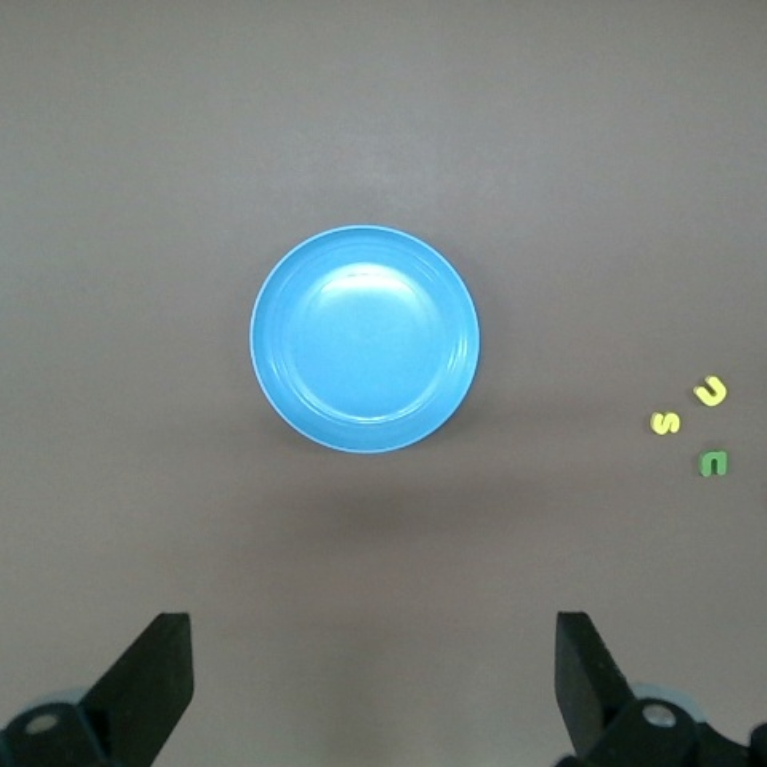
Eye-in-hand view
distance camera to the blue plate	55 centimeters.
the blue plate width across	20 centimeters.
